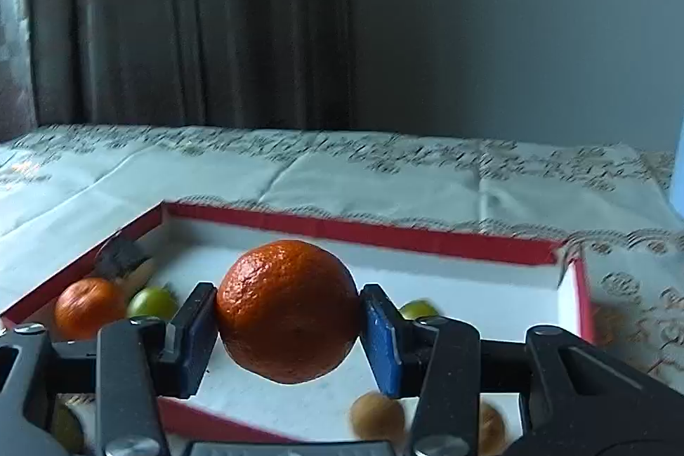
A person facing toward the camera: which side of the green fruit located at (150,302) is the tangerine located at (286,302) on for them, left or right? Left
If the picture were gradually cropped from its right side, which of the tangerine located at (286,302) or the green fruit located at (150,302) would survive longer? The green fruit
If a radar at the camera scanned the scene, which of the green fruit located at (150,302) or the tangerine located at (286,302) would give the shorter echo delay? The tangerine
To stretch a string straight from the camera to one object, which needs the shorter string, the tangerine located at (286,302) or the green fruit located at (150,302)? The tangerine
